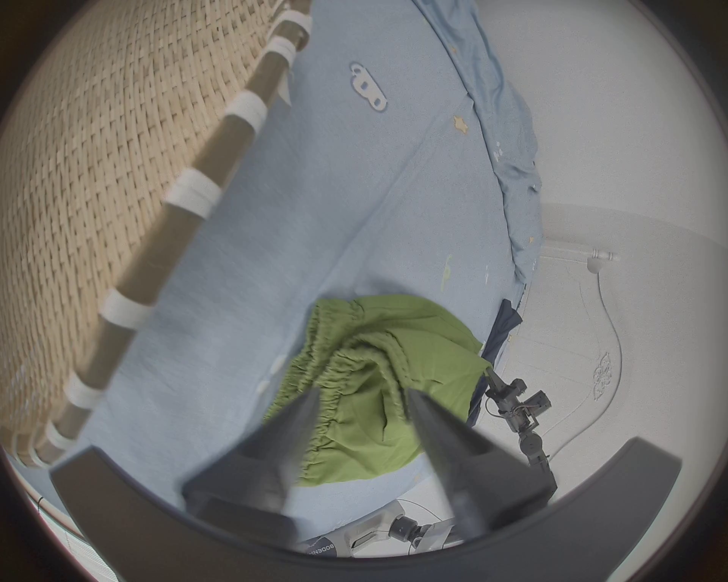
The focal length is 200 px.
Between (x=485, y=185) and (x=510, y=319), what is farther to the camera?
(x=510, y=319)

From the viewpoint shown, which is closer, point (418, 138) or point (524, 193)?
point (418, 138)

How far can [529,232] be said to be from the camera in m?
0.513

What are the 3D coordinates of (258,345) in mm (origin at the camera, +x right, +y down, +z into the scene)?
(-68, 35, 115)

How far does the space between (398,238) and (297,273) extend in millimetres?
106

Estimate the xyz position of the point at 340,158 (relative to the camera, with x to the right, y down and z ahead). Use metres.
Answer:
(-0.017, -0.098, 0.127)

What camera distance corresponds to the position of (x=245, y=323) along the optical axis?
10.8 centimetres

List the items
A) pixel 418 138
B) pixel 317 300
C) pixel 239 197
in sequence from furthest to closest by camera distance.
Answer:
pixel 418 138 > pixel 317 300 > pixel 239 197

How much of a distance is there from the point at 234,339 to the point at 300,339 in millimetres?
45

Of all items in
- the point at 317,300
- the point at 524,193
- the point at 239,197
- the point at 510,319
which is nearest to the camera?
the point at 239,197

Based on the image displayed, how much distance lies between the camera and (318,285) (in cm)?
13.6

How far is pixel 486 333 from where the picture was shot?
51.1 cm

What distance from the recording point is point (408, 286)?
21.1 cm

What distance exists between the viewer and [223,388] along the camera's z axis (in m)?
0.104

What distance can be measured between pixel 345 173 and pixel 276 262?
0.272 ft

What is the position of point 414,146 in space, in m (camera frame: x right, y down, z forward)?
(0.054, -0.153, 0.175)

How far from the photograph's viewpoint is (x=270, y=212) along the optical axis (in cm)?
10.6

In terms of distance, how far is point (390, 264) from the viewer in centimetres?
18.4

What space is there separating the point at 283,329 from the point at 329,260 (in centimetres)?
5.7

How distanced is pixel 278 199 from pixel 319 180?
32 mm

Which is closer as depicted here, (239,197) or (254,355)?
(239,197)

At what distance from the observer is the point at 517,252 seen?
1.864 ft

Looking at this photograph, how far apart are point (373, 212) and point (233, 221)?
0.106 meters
